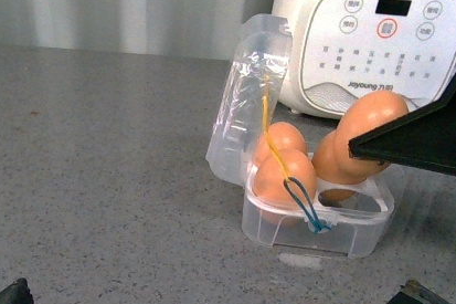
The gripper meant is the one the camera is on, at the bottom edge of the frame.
> Measured only along the gripper's pointing direction, how far away from the fingertips is the egg at (x=379, y=107)? In mm, please.
196
> Is the white appliance at (x=377, y=6) leftward or rightward of the gripper?
right
> To get the white appliance at (x=377, y=6) straight ahead of the gripper, up or down in its camera view?
up
> How far ahead of the fingertips is the white appliance at (x=377, y=6), measured along the gripper's pointing direction? In mm, please.
395
> In image terms, is the egg at (x=379, y=107) left of the end effector? Return a boolean.
false
